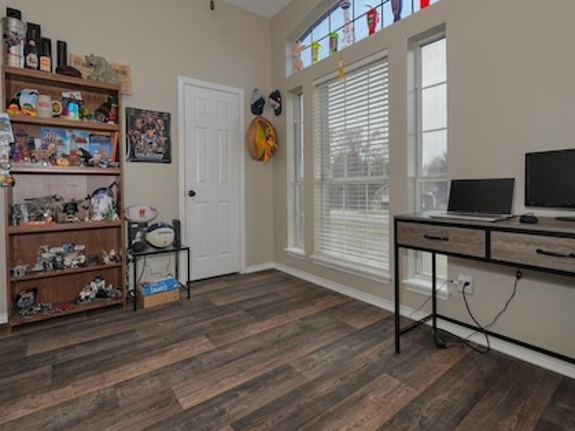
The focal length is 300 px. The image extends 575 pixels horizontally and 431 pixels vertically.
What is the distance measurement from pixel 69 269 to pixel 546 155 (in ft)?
11.2

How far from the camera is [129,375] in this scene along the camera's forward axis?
1.83 meters

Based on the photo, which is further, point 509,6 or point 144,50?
point 144,50

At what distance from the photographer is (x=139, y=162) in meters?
3.02

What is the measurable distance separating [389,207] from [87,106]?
9.43ft

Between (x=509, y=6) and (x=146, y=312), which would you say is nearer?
(x=509, y=6)

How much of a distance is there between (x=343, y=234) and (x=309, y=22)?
2.44 metres

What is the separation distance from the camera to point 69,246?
2.71m

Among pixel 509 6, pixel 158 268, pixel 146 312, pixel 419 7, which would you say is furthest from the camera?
pixel 158 268

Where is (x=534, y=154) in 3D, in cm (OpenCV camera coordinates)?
(141, -36, 168)

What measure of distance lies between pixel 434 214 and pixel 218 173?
2432mm

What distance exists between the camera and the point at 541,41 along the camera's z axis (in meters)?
1.64

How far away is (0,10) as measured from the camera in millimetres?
2317

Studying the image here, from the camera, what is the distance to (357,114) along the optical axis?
2.82m

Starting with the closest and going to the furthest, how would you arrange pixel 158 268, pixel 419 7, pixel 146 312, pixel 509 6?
1. pixel 509 6
2. pixel 419 7
3. pixel 146 312
4. pixel 158 268

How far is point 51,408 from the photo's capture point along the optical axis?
62.2 inches

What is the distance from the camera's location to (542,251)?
1.33 meters

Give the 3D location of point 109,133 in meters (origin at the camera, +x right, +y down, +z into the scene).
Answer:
(-1.65, -0.78, 2.79)

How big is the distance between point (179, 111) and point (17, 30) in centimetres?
134

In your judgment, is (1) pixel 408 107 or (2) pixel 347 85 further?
(2) pixel 347 85

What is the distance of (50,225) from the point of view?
8.06 feet

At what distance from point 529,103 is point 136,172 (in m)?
3.22

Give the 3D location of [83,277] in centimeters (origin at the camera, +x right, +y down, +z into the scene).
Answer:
(-184, 54, 282)
